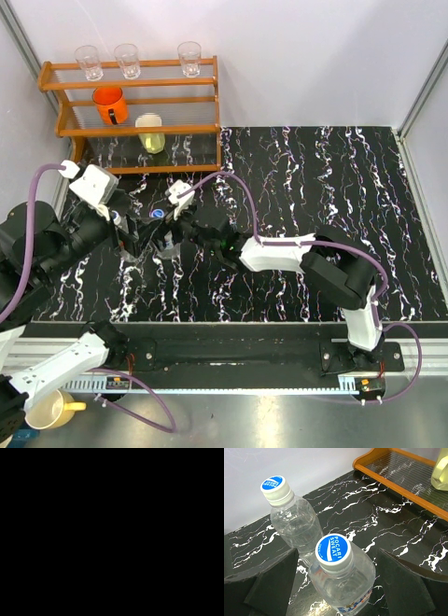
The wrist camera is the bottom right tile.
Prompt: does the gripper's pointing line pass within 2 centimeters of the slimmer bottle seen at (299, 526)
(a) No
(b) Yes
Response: (a)

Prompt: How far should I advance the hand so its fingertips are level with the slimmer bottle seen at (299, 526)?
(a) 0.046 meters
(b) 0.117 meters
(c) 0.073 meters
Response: (a)

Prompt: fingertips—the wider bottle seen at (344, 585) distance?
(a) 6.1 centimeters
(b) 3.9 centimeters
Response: (b)

